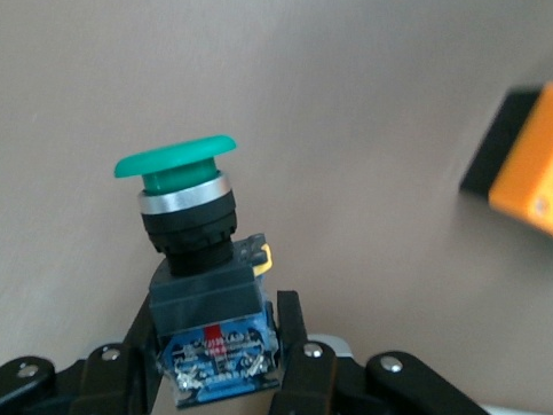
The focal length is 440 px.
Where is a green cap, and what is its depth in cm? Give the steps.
Position in the image: (181, 166)
Endpoints: (171, 146), (182, 188)
Size in pixels = sqrt((182 - 171)**2 + (188 - 146)**2) = 43 px
Real size ~ 1.3 cm
Depth = focal length * real size / size in pixels = 440 * 1.3 / 43 = 13.3 cm
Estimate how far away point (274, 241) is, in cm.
27.0
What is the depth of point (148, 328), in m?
0.13
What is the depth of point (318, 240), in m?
0.27
